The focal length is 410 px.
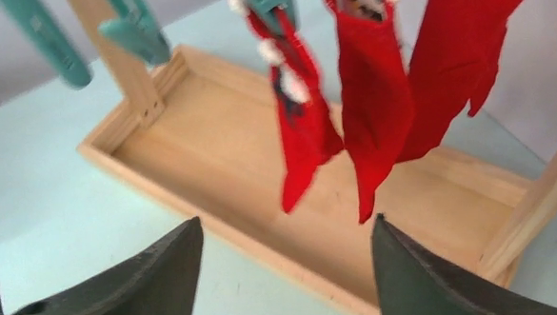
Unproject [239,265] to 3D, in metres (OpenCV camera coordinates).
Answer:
(-0.049, 0.137, 0.514)

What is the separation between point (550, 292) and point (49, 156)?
721 mm

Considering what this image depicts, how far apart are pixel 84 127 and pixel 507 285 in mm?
644

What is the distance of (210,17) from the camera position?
2.585 ft

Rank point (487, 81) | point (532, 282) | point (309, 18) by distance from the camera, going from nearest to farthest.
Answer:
point (487, 81), point (532, 282), point (309, 18)

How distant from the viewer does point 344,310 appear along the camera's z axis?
1.499 feet

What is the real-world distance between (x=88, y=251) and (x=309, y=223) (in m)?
0.30

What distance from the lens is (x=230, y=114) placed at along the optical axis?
64.4 cm

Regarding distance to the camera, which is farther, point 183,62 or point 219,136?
point 183,62

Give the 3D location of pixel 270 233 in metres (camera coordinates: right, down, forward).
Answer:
(-0.010, 0.098, 0.525)

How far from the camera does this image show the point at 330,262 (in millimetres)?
492

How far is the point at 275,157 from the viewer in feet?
1.93

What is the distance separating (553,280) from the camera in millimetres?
449

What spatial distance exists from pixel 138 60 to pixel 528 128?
1.755 feet

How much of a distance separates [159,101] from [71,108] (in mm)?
175

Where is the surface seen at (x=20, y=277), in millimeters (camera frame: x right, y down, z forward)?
(-347, 161, 549)

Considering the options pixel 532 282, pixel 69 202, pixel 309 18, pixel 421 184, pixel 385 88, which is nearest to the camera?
pixel 385 88

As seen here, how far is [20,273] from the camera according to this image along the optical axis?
1.814 feet

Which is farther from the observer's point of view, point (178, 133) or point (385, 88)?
point (178, 133)

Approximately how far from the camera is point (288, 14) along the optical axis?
201 mm

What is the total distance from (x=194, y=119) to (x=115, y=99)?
6.30 inches

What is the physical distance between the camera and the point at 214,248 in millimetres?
530

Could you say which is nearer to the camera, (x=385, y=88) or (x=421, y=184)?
(x=385, y=88)
